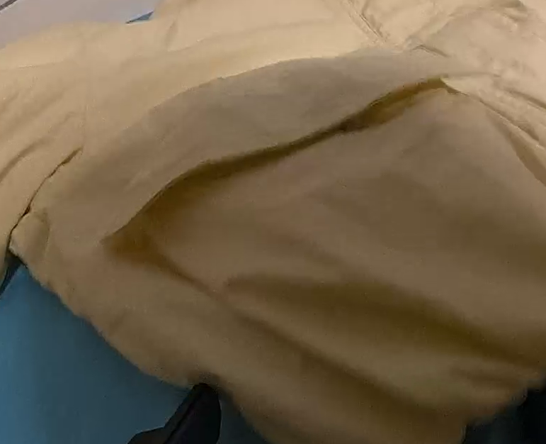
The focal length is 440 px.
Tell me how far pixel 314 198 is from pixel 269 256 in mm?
19

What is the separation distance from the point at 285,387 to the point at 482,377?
49 millimetres

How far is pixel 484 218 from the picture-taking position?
0.10 m

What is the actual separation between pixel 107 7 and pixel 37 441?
453mm

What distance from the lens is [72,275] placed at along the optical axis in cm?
14.5

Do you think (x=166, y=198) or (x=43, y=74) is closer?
(x=166, y=198)

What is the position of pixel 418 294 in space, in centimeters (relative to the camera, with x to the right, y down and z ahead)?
(3.3, 1.7, 9.5)

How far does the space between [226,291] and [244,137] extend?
4.5cm

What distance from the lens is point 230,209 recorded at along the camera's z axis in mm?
125

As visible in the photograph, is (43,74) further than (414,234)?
Yes

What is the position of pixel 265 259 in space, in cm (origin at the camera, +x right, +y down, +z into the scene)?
(-0.2, 1.0, 11.4)

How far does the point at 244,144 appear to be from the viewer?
0.12 m

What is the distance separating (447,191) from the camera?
10.0cm

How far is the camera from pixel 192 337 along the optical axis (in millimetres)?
118

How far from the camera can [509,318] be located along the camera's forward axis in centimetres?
8.7

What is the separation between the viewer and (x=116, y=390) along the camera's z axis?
0.16 m
